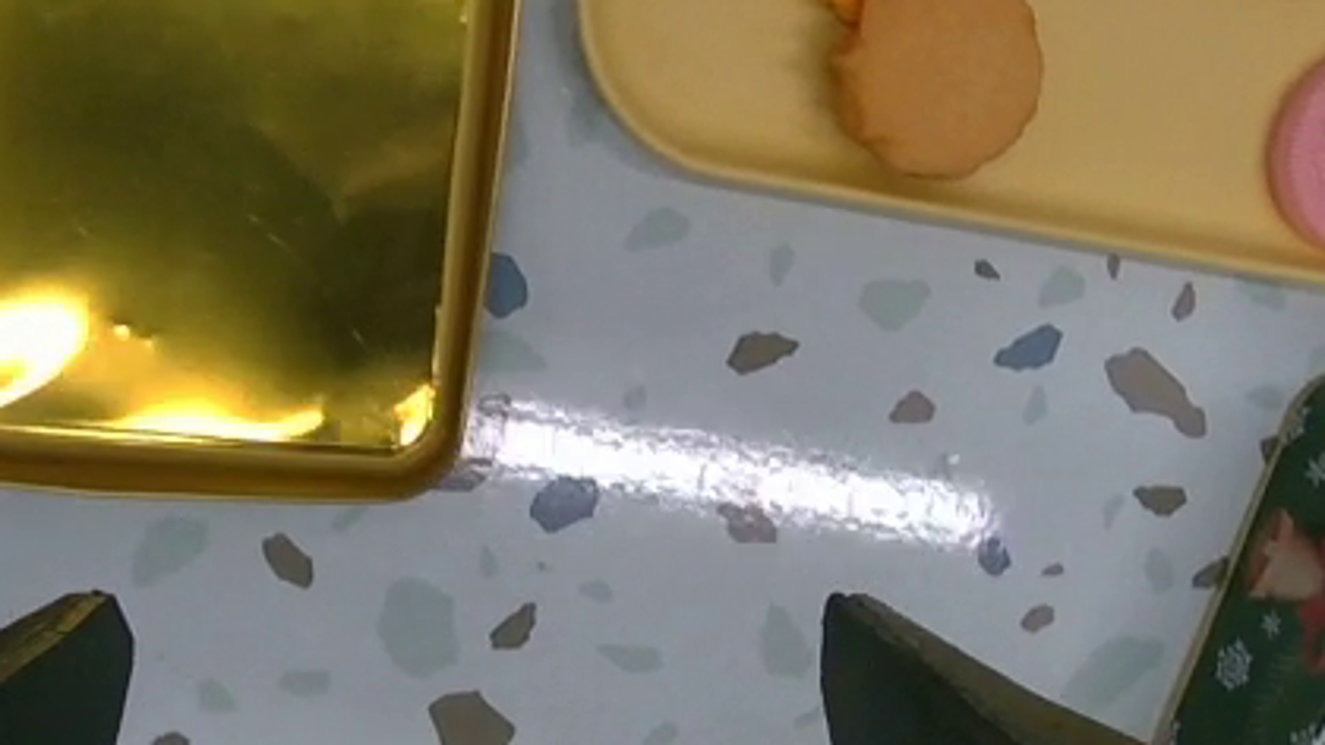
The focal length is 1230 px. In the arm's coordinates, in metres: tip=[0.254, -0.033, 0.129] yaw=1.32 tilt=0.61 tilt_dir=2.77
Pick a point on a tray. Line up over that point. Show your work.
Tray: pixel (1171, 55)
Where the gripper would land: (443, 409)
Error right in the image ≈ 0.153 m
Error up in the image ≈ 0.073 m
Image right, in the arm's axes = (cos(yaw), sin(yaw)) = (cos(1.32), sin(1.32)) = (0.248, 0.969)
Image up, in the arm's axes = (-sin(yaw), cos(yaw)) = (-0.969, 0.248)
Move = error right × image right + error up × image up = 0.153 × (0.248, 0.969) + 0.073 × (-0.969, 0.248) = (-0.033, 0.166) m
Target = tip + move = (0.254, -0.033) + (-0.033, 0.166) = (0.221, 0.133) m
Distance to move = √((-0.033)² + 0.166²) = 0.169 m
Lined up to begin with (within 0.02 m)? 0.169 ≥ 0.02, so no
